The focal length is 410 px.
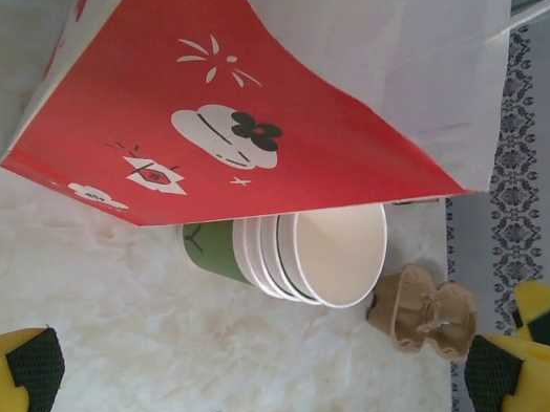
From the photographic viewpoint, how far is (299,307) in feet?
1.45

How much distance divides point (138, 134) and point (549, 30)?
72.0cm

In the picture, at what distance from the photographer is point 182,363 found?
0.35 m

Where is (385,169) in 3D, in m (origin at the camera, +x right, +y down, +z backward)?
(0.035, -0.012, -0.132)

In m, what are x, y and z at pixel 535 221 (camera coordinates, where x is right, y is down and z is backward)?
(0.404, 0.024, -0.648)

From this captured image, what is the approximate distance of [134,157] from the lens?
0.19m

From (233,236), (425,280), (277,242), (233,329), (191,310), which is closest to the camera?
(277,242)

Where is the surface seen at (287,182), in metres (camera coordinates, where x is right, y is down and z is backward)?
(0.005, -0.009, -0.166)

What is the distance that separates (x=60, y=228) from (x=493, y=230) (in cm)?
65.6

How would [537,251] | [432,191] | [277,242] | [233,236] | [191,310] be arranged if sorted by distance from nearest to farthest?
[432,191] < [277,242] < [233,236] < [191,310] < [537,251]

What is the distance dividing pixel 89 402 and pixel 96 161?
19.5cm

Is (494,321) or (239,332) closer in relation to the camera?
(239,332)

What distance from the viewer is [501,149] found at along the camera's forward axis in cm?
68.9

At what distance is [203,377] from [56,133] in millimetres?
257

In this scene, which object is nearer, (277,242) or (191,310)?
(277,242)

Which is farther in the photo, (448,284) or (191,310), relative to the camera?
(448,284)

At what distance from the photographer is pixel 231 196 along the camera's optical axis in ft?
0.65

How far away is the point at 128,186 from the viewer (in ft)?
0.75

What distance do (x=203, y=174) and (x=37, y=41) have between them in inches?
7.83

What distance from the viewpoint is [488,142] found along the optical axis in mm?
146

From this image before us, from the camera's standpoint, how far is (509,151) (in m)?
0.68

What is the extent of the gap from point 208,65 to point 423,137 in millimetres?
95

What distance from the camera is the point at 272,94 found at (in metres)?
0.11
